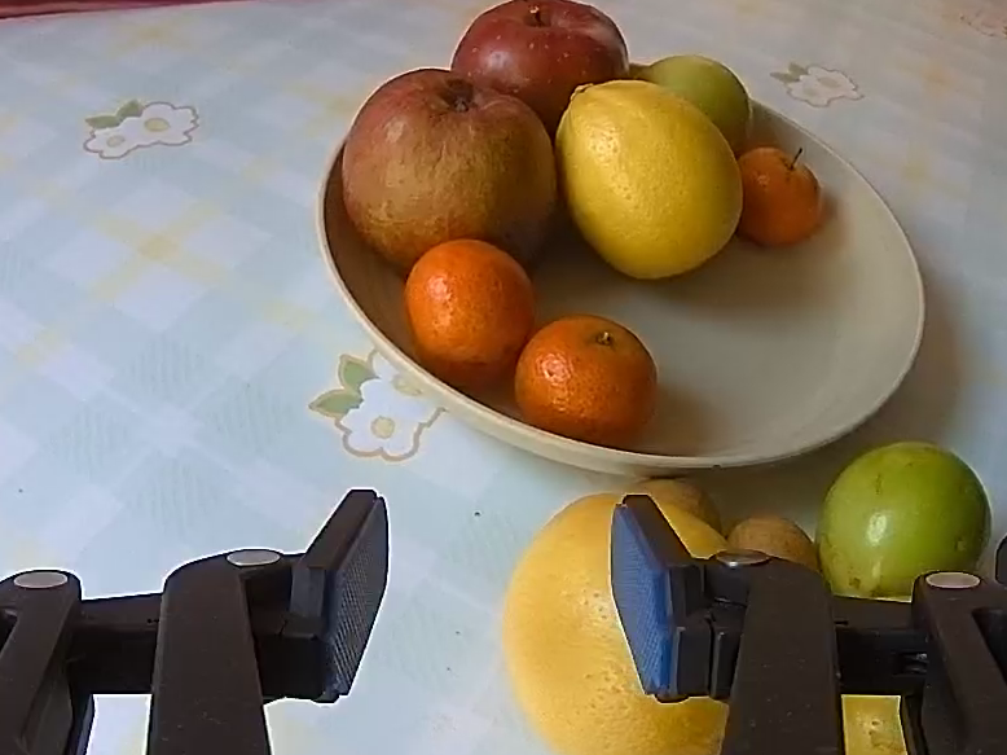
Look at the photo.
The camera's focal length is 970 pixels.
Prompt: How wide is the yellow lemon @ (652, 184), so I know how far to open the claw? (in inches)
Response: ~2 inches.

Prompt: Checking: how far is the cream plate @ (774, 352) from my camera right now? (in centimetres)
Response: ~29 centimetres.

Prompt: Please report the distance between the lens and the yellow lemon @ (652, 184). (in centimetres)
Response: ~28 centimetres.

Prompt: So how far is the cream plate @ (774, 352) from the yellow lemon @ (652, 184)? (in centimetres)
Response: ~7 centimetres.

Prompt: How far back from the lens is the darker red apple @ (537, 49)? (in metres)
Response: ~0.31 metres.

